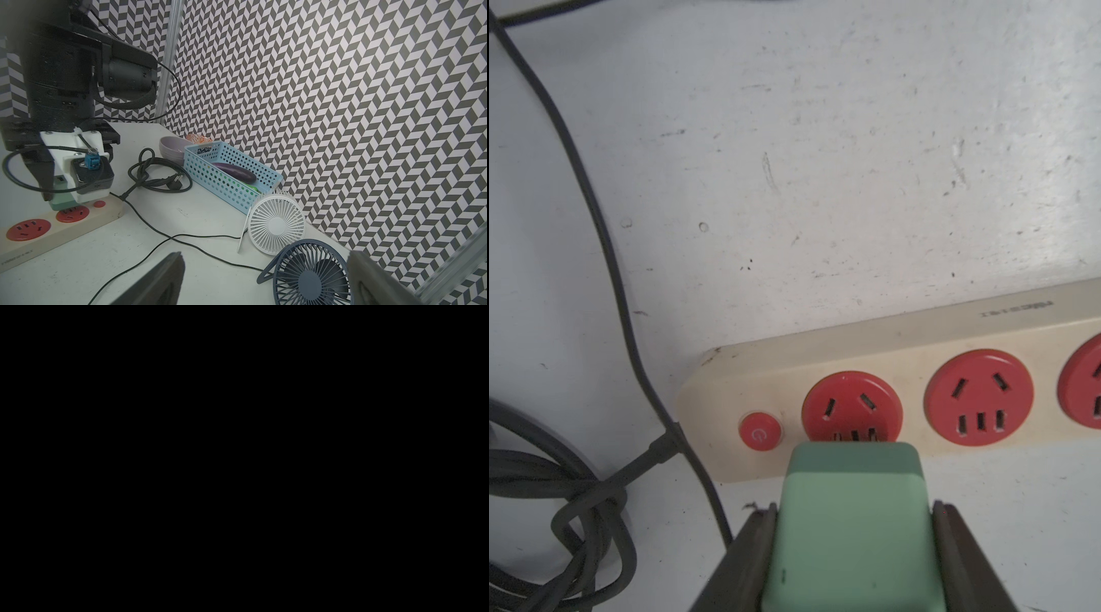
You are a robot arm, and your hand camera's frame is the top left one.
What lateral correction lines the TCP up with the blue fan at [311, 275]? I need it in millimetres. My estimate is 83 millimetres right.
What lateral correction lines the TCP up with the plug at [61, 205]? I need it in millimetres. My estimate is 307 millimetres left.
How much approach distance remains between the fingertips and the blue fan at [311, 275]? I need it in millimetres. Estimated 101 millimetres.
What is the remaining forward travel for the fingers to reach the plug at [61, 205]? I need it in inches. About 5.6 inches, forward only.
